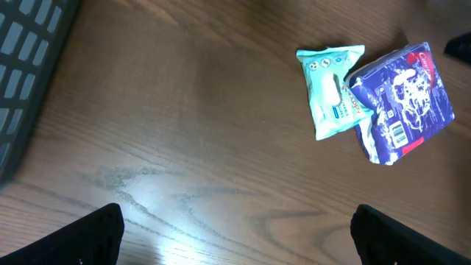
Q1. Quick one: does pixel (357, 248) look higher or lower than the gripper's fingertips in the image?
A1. lower

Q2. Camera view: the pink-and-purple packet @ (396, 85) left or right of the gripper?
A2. right

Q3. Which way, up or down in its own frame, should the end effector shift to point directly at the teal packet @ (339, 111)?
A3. down

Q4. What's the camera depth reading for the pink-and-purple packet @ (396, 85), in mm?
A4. 306

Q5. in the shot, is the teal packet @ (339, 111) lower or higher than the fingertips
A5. higher

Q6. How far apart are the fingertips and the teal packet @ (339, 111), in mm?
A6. 275

